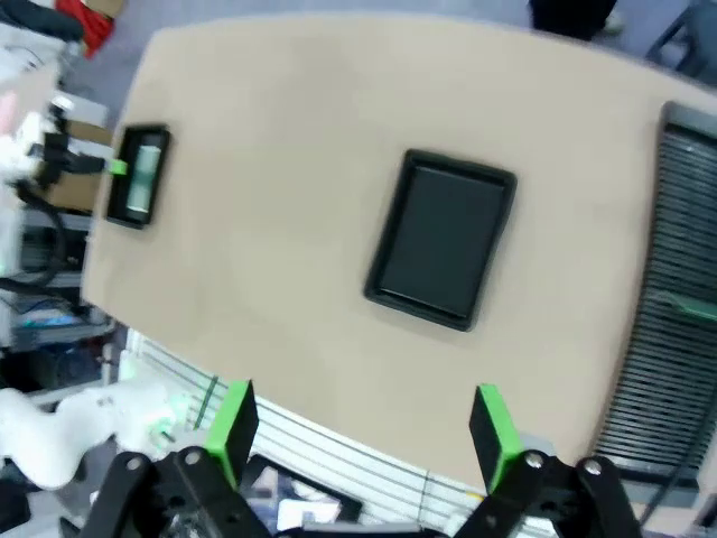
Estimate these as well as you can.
Query: What's the depth to pixel x=327, y=177 (millimeters)?
Result: 534 mm
Query: What's the depth to pixel x=206, y=203 (millimeters)?
Result: 601 mm
Query: What's the depth to pixel x=193, y=481 (millimeters)?
Result: 82 mm
Query: What's the depth to pixel x=534, y=470 (millimeters)?
Result: 87 mm
Query: What's the depth to pixel x=445, y=89 (millimeters)?
Result: 480 mm
Query: What's the depth to pixel x=270, y=284 (millimeters)?
Result: 563 mm
Query: Taking depth into account, what's the distance between pixel x=445, y=89 and pixel x=206, y=203 (millimeters)?
Result: 399 mm
